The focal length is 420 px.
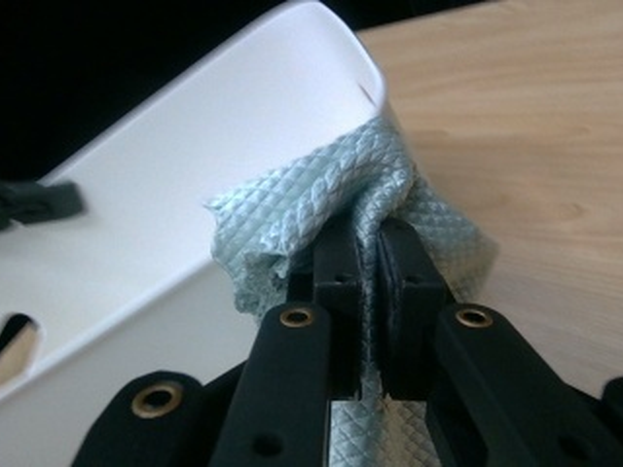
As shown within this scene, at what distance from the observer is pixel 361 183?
0.10 meters

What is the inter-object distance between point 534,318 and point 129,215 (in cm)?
25.4

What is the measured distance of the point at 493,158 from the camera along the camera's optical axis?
0.927ft

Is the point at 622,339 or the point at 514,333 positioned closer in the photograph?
the point at 514,333

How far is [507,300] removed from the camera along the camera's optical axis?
215 millimetres

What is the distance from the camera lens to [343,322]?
0.08m

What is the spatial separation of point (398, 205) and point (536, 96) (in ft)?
0.83

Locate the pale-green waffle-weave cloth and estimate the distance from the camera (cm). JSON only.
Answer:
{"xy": [365, 185], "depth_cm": 10.4}

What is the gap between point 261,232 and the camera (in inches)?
3.85

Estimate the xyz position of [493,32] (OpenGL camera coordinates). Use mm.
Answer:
(168, 185, -384)

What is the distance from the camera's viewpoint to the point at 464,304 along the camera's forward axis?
0.07 metres

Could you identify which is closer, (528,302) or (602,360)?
(602,360)

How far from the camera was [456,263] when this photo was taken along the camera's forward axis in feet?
0.38

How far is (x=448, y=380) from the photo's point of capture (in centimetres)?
7.1

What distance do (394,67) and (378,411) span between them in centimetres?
42.1

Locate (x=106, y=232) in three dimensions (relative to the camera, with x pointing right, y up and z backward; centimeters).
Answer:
(-14.1, 0.1, -29.3)

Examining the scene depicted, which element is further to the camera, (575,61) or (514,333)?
(575,61)

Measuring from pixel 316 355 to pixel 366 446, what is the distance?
1.45 inches
